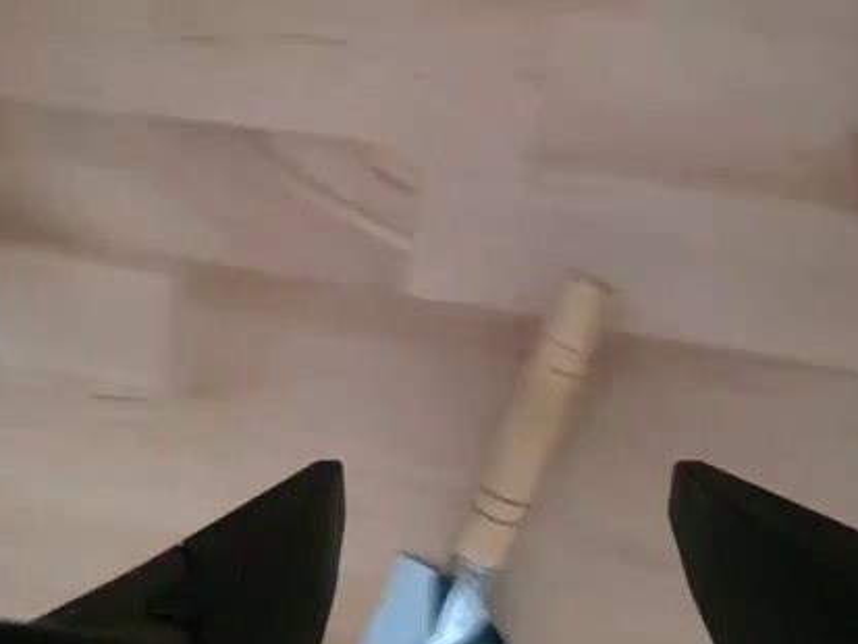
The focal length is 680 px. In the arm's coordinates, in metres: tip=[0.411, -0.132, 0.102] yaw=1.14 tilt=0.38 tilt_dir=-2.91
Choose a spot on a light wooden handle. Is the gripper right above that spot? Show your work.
Light wooden handle: at (559, 360)
Where the gripper would land: (563, 427)
Offset right in the picture ≈ -0.001 m
Offset up in the picture ≈ 0.021 m
Picture right, in the arm's axes = (cos(yaw), sin(yaw)) = (cos(1.14), sin(1.14)) = (0.418, 0.909)
Picture up, in the arm's axes = (-sin(yaw), cos(yaw)) = (-0.909, 0.418)
Move = offset right · picture right + offset up · picture up = -0.001 · (0.418, 0.909) + 0.021 · (-0.909, 0.418) = (-0.020, 0.008) m
New position = tip + move = (0.411, -0.132) + (-0.020, 0.008) = (0.391, -0.124) m
Length of the move = √((-0.020)² + 0.008²) = 0.022 m
Lined up (within 0.02 m)? 0.022 ≥ 0.02, so no
